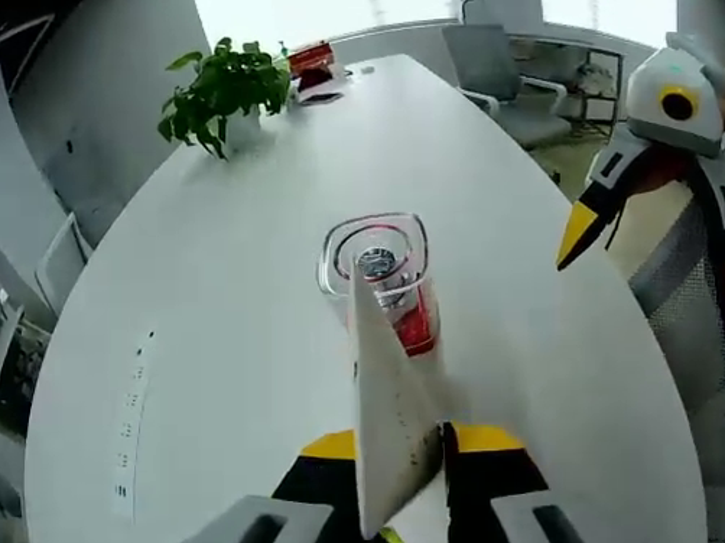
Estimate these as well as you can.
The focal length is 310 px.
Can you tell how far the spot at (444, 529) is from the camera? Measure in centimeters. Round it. About 15cm
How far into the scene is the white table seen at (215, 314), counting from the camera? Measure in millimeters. About 352mm
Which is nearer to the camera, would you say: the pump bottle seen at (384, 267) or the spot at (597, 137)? The pump bottle seen at (384, 267)
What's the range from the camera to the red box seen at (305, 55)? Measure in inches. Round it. About 46in
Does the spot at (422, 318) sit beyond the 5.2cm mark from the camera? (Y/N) Y
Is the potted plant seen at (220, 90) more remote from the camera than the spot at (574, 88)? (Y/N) N
